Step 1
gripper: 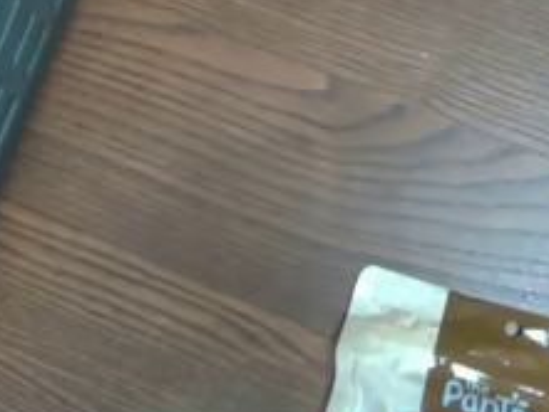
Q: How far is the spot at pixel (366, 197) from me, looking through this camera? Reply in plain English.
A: From the lens, the spot at pixel (366, 197) is about 0.405 meters away.
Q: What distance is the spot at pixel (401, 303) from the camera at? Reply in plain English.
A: The photo places the spot at pixel (401, 303) at a depth of 0.395 meters.
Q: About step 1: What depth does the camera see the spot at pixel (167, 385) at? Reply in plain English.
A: The depth at the spot at pixel (167, 385) is 0.407 meters.
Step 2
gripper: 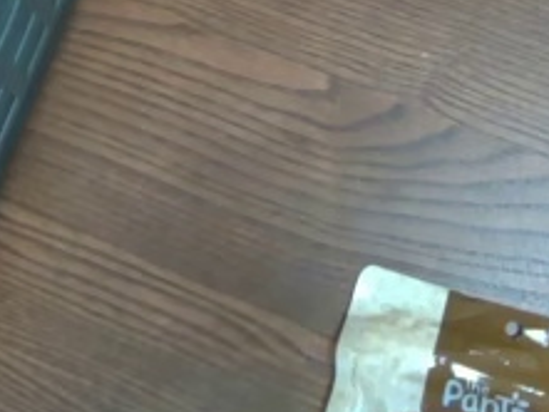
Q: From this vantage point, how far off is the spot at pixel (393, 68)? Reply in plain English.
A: The distance from the camera to the spot at pixel (393, 68) is 0.411 meters.
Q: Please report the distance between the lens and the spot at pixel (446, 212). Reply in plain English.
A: The estimated depth of the spot at pixel (446, 212) from the camera is 0.400 meters.
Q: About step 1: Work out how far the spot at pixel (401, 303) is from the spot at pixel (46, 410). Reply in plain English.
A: The 3D distance between the spot at pixel (401, 303) and the spot at pixel (46, 410) comes to 0.183 meters.
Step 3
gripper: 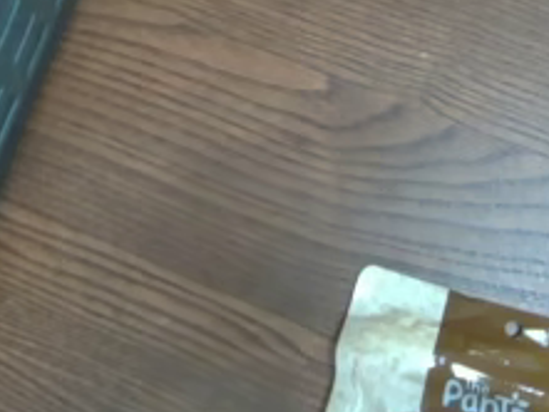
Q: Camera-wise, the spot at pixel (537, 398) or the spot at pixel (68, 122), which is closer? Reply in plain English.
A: Of the spot at pixel (537, 398) and the spot at pixel (68, 122), the camera is closer to the spot at pixel (537, 398).
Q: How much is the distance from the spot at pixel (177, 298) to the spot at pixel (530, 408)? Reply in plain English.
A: The direct distance between the spot at pixel (177, 298) and the spot at pixel (530, 408) works out to 0.175 meters.
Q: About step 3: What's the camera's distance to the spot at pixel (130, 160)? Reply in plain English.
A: The spot at pixel (130, 160) has a depth from the camera of 0.421 meters.
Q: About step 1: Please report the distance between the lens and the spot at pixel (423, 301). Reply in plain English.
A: The estimated depth of the spot at pixel (423, 301) from the camera is 0.394 meters.
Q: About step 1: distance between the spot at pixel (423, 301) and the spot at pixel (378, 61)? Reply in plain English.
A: From the spot at pixel (423, 301) to the spot at pixel (378, 61) it is 0.124 meters.
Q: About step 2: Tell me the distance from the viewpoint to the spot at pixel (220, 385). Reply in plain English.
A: The camera is separated from the spot at pixel (220, 385) by 0.404 meters.
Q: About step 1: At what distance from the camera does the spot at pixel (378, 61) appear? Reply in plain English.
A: Seen from the camera, the spot at pixel (378, 61) lies at a depth of 0.412 meters.
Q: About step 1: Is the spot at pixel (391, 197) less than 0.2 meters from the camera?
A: nope
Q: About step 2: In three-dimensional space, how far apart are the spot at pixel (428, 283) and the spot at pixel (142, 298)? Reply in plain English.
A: The distance from the spot at pixel (428, 283) to the spot at pixel (142, 298) is 0.142 meters.
